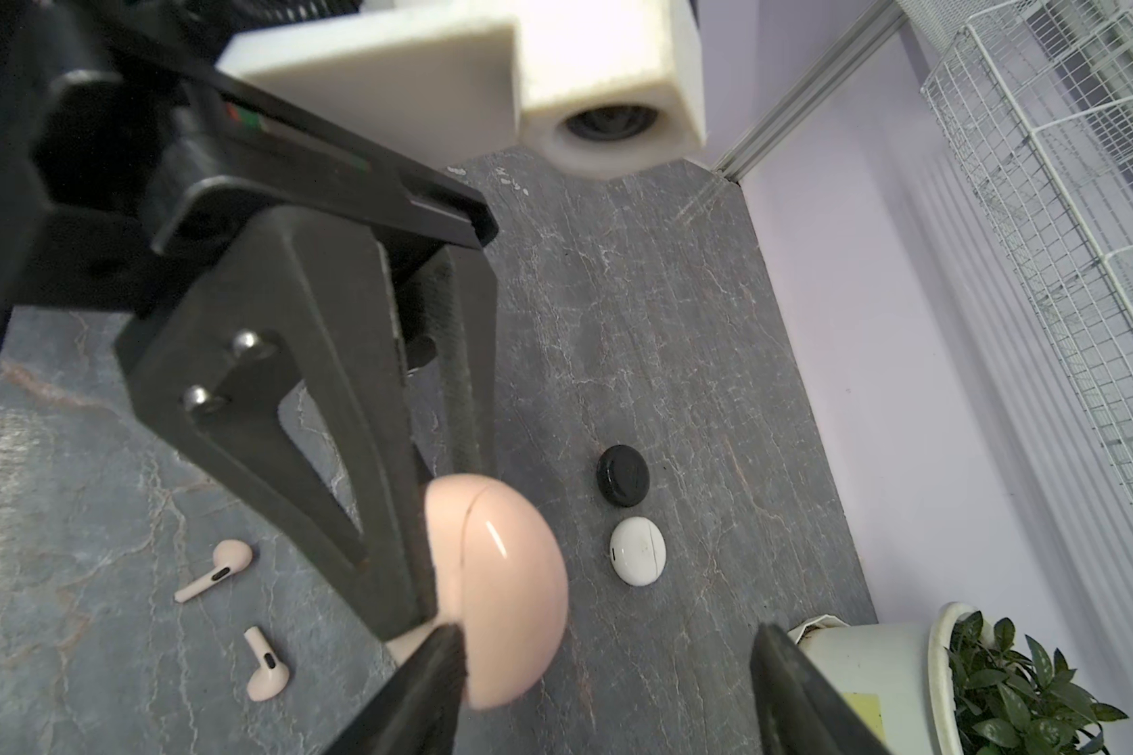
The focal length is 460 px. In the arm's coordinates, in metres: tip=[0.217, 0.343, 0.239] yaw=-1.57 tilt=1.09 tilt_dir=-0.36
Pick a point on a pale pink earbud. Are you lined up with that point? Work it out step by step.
Pale pink earbud: at (231, 556)
Where the gripper would land if it went straight down: (381, 659)
Offset right in the picture: about -0.084 m
Offset up in the picture: about 0.041 m
Picture right, in the arm's axes = (cos(yaw), sin(yaw)) = (cos(-1.57), sin(-1.57)) = (0.001, -1.000)
Picture up, in the arm's axes = (-sin(yaw), cos(yaw)) = (1.000, 0.001)
Move = offset right * picture right + offset up * picture up = -0.084 * (0.001, -1.000) + 0.041 * (1.000, 0.001) = (0.041, 0.084) m
New position = tip + move = (0.217, 0.343) + (0.041, 0.084) = (0.258, 0.427) m
Distance to move = sqrt(0.041^2 + 0.084^2) = 0.093 m
Lined up (within 0.02 m)? 0.093 >= 0.02, so no
